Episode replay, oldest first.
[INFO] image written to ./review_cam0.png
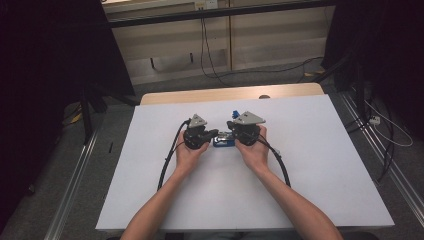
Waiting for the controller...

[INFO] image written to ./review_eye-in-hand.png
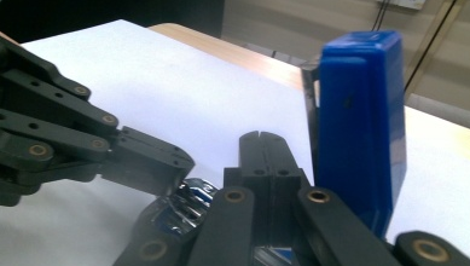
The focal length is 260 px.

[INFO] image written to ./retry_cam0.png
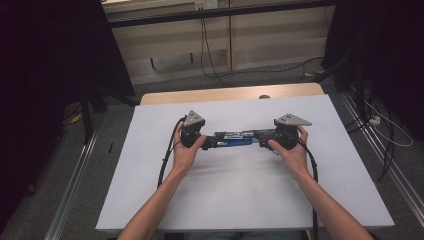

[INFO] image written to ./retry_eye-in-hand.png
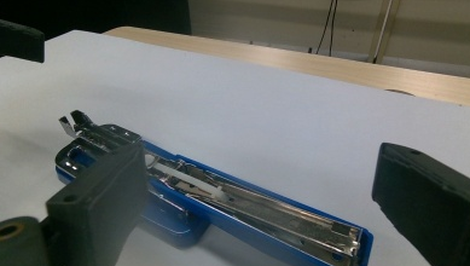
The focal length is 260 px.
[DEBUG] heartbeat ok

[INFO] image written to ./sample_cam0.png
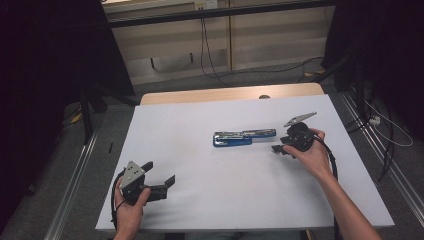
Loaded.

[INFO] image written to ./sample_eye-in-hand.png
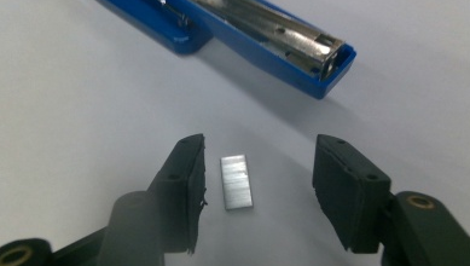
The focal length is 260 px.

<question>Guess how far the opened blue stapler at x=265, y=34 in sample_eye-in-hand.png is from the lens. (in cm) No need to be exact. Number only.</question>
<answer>12</answer>
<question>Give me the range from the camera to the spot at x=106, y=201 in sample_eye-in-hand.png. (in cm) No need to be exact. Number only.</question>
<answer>13</answer>
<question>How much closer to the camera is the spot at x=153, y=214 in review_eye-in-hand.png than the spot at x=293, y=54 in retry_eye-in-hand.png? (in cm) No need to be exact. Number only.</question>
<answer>24</answer>
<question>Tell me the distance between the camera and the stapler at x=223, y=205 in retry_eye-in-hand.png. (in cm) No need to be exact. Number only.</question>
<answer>13</answer>
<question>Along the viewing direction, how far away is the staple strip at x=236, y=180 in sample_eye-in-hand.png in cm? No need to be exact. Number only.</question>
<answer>12</answer>
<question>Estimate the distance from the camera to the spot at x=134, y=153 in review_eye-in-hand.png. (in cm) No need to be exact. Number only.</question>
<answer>12</answer>
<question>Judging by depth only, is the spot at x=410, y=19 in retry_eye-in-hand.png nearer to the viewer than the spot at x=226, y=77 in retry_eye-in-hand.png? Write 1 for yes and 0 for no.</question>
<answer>0</answer>
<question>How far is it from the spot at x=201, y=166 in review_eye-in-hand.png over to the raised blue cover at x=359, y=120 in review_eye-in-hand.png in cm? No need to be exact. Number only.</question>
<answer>15</answer>
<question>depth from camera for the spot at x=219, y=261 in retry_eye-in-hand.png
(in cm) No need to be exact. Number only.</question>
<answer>14</answer>
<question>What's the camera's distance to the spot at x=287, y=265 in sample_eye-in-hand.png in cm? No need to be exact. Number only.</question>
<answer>11</answer>
